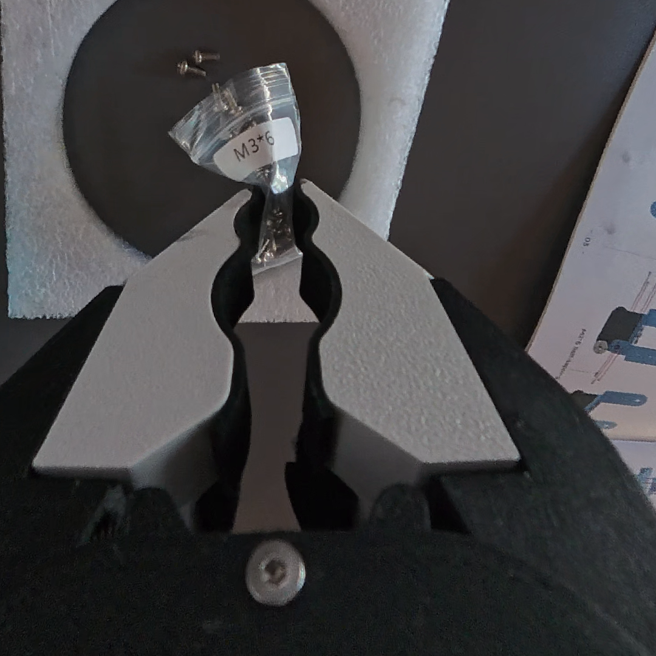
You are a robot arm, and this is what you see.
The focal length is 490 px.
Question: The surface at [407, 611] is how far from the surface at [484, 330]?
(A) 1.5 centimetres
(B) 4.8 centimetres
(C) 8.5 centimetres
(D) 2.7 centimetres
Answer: B

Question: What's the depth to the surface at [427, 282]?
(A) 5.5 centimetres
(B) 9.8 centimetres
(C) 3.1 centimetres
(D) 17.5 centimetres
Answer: B

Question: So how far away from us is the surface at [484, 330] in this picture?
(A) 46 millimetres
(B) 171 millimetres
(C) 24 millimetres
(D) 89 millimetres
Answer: D

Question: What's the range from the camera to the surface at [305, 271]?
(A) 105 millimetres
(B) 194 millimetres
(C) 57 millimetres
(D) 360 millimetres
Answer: A

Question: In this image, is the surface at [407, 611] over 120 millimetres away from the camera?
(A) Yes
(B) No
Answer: B

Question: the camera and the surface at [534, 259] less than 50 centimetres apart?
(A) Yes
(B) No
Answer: A

